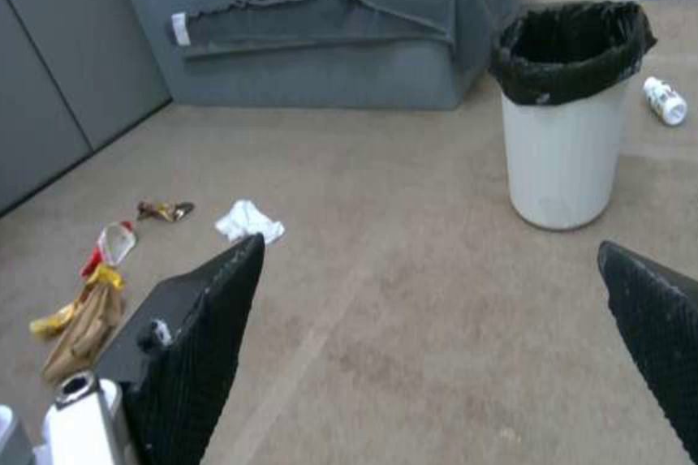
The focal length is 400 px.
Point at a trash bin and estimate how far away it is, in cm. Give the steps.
Pixel: (568, 149)
Endpoints: (502, 89), (622, 124)
Apparent size = √((622 − 502)² + (124 − 89)²) = 125 px
Physical size ≈ 21.2 cm
Distance = focal length × physical size ÷ apparent size = 400 × 21.2 ÷ 125 = 67.8 cm
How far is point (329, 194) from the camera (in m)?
1.073
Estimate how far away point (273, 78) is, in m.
1.503
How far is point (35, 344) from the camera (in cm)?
95.0
